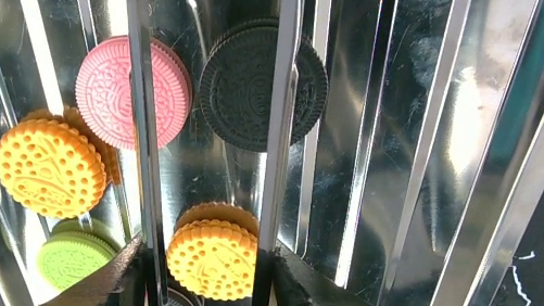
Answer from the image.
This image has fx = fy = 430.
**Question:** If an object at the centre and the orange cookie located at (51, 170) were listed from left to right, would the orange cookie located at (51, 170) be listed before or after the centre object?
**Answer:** before

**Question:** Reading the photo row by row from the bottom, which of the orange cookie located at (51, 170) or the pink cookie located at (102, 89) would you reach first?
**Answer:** the orange cookie

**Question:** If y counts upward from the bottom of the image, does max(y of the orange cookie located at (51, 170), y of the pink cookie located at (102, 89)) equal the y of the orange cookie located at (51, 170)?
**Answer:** no

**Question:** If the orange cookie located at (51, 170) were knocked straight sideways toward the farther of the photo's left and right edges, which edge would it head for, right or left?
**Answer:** right

